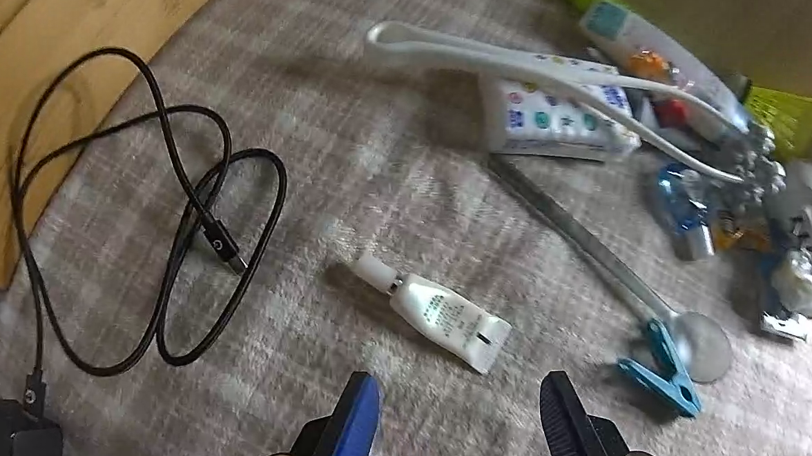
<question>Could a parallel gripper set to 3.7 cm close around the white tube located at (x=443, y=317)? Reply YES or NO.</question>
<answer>YES</answer>
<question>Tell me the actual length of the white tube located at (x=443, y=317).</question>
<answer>Approximately 7.4 cm</answer>
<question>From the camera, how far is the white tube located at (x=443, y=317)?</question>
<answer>Approximately 17.6 cm</answer>
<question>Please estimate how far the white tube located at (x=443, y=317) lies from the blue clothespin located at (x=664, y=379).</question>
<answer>Approximately 11.6 cm</answer>
